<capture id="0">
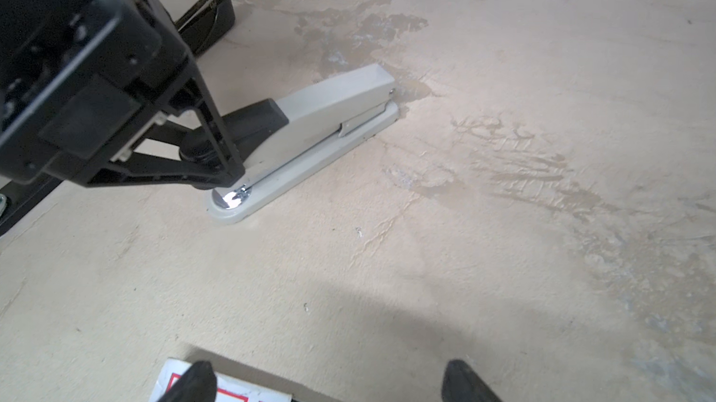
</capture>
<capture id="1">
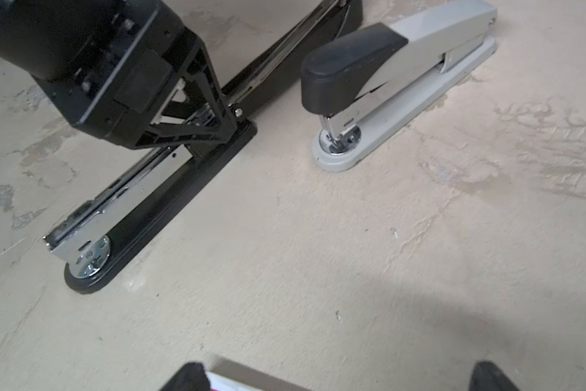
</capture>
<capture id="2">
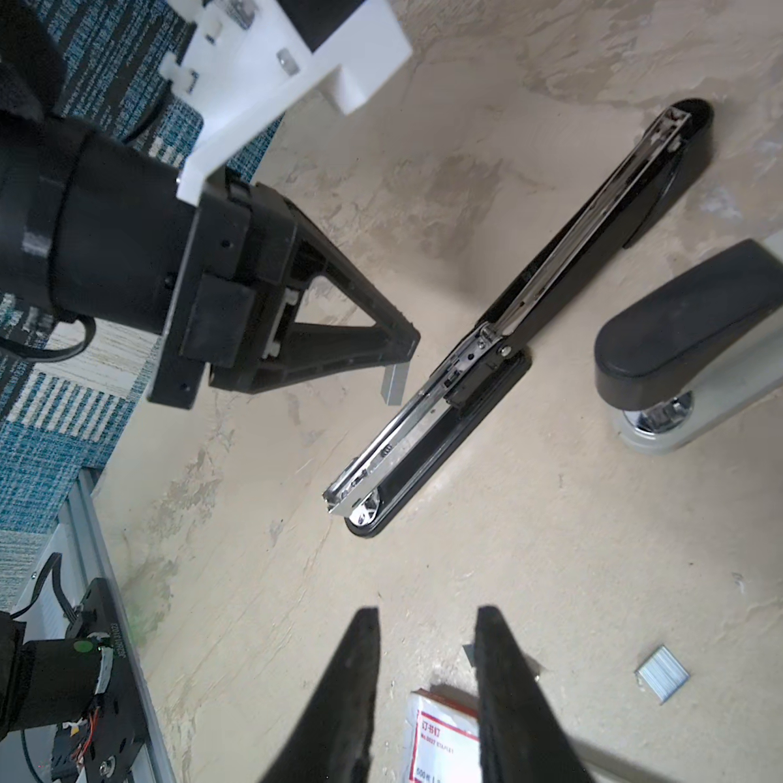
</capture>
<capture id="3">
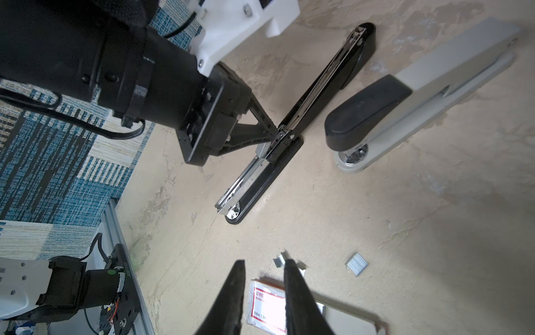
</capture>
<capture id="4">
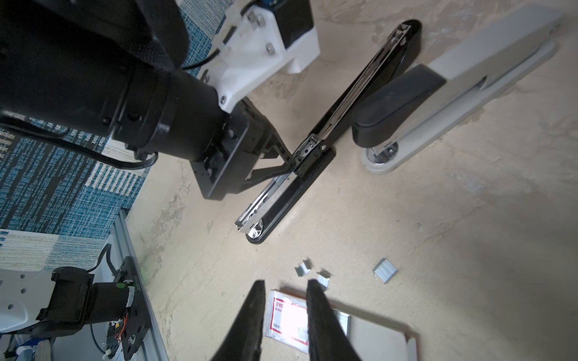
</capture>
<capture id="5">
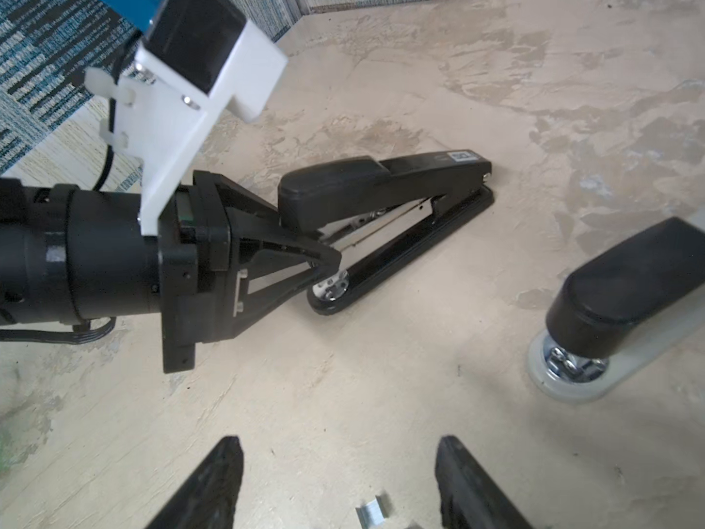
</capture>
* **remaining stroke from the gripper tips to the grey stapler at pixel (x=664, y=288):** 0.040 metres.
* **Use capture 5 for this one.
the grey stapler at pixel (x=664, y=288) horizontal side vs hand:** Right.
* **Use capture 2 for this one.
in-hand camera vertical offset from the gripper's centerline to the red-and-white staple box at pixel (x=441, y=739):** Down 0.140 metres.
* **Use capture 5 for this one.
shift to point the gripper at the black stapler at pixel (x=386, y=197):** Right 0.032 metres; up 0.035 metres.
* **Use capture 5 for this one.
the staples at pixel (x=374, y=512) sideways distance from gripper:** Right 0.021 metres.
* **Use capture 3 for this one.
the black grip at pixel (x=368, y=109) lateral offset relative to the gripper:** Right 0.081 metres.
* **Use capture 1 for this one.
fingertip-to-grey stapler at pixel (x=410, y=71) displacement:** Right 0.049 metres; up 0.039 metres; forward 0.175 metres.
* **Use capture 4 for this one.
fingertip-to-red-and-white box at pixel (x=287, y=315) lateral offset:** Right 0.004 metres.
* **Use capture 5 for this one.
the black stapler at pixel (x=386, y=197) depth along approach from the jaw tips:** 0.139 metres.
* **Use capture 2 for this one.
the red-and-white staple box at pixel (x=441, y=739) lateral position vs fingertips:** Right 0.008 metres.
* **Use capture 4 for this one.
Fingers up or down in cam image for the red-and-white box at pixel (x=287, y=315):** Down.
